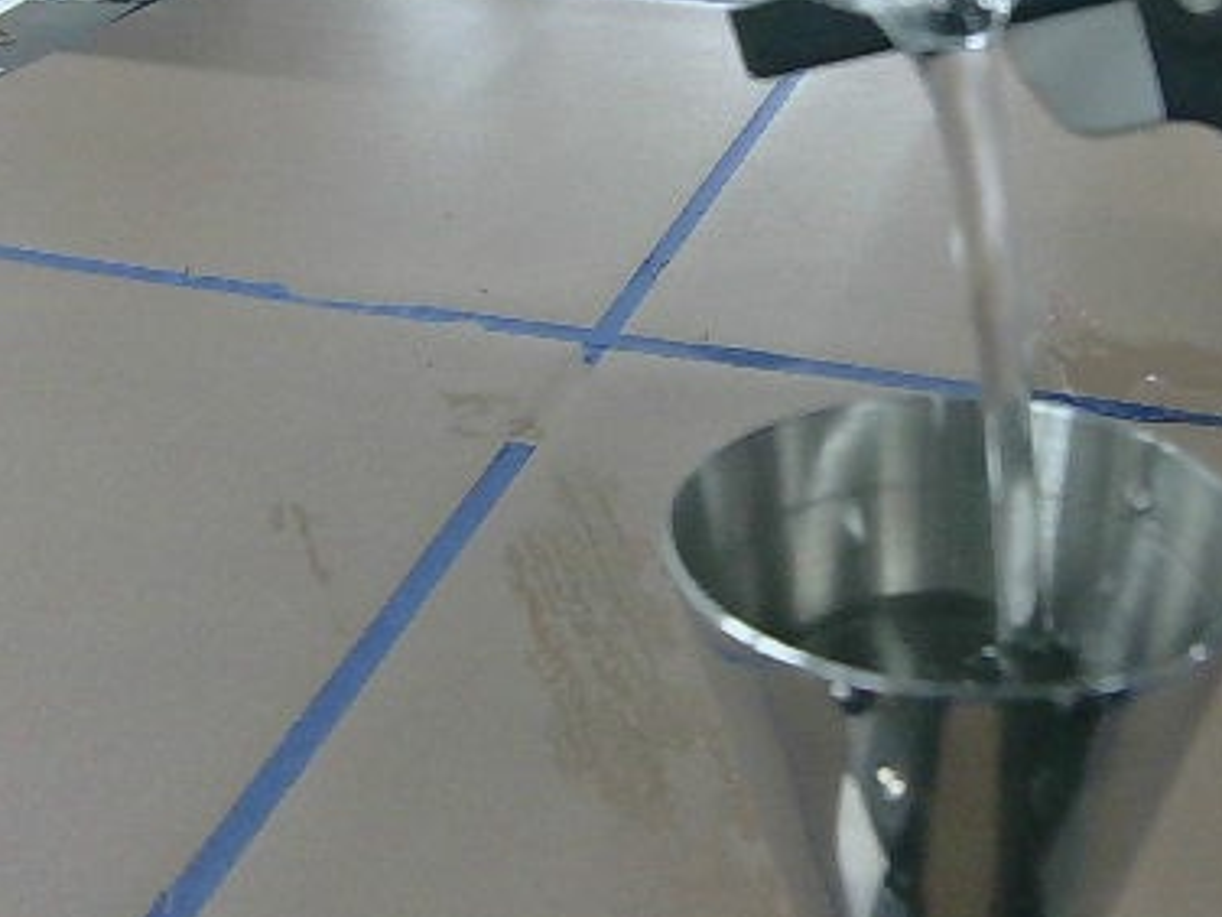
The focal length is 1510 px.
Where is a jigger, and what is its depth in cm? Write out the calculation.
Location: (960, 798)
Opposite edges: (723, 707), (1204, 707)
Size in pixels = 1204 − 723 = 481 px
Real size ≈ 5.2 cm
Depth = focal length × real size / size in pixels = 1510 × 5.2 / 481 = 16.3 cm
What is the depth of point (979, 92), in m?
0.140
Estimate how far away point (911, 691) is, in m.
0.149
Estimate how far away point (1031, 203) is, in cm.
67.5
